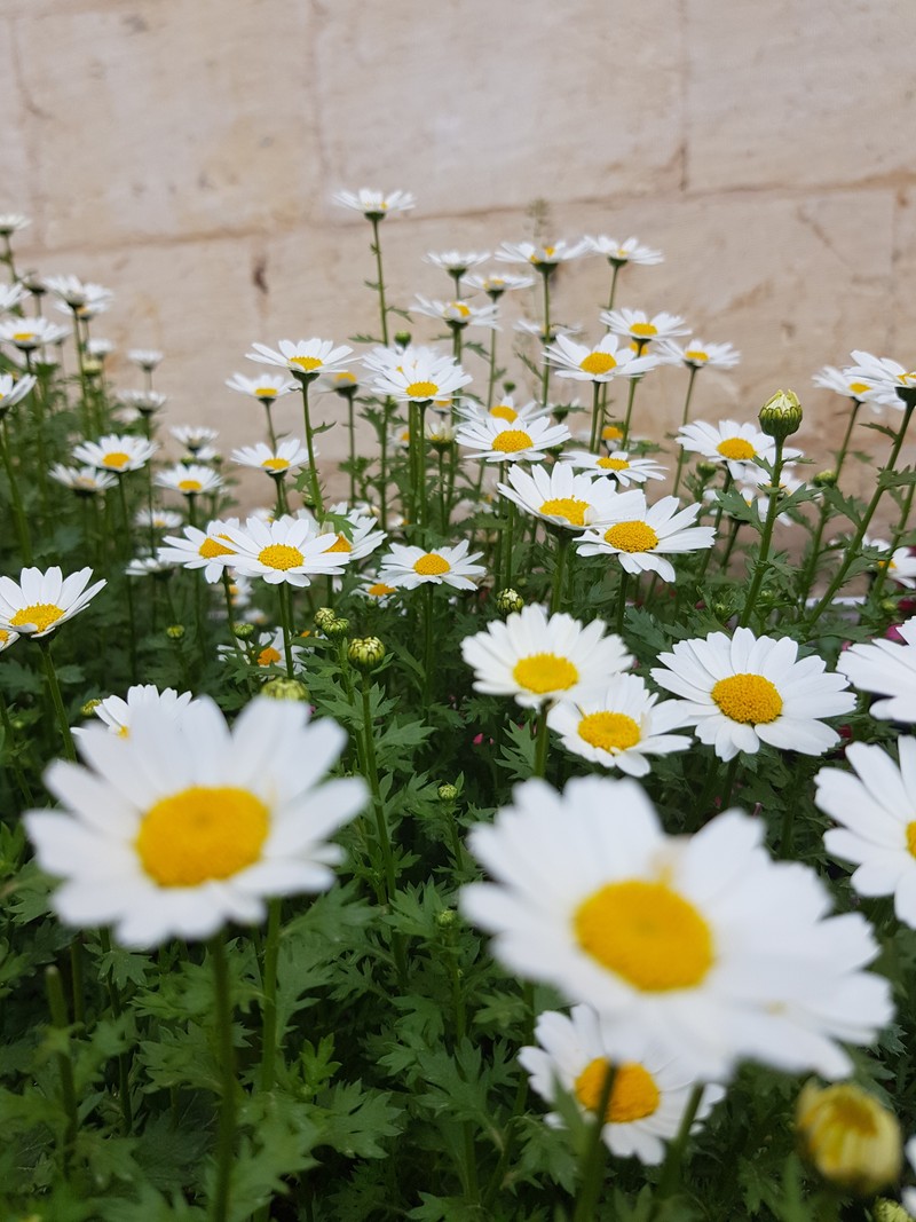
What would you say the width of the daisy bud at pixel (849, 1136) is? approximately 9 millimeters
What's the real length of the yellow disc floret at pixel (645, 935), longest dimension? approximately 14 millimeters
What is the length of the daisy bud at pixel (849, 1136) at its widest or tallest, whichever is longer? approximately 13 millimeters
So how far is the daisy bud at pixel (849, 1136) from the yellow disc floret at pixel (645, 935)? approximately 30 millimeters
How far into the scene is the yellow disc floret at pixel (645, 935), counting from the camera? approximately 111 millimeters
